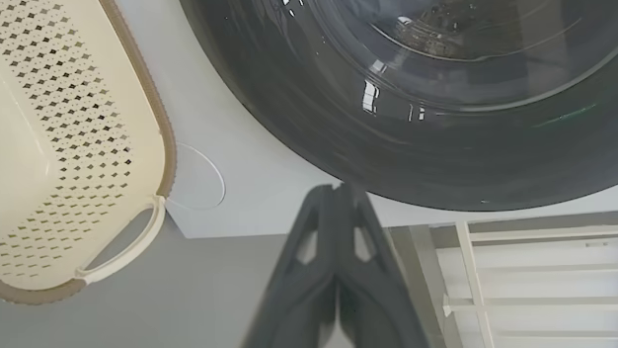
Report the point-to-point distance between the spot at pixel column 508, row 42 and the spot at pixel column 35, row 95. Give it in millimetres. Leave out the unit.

456

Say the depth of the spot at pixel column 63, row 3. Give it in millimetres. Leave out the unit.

431

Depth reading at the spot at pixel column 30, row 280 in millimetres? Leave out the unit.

386

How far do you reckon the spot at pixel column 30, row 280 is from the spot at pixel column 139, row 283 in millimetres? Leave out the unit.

242

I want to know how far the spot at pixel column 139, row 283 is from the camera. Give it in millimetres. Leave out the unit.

622

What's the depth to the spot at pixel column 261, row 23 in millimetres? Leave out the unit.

388

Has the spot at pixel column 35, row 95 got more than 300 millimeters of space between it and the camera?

Yes.

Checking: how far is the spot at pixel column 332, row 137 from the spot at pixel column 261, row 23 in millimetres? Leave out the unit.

117

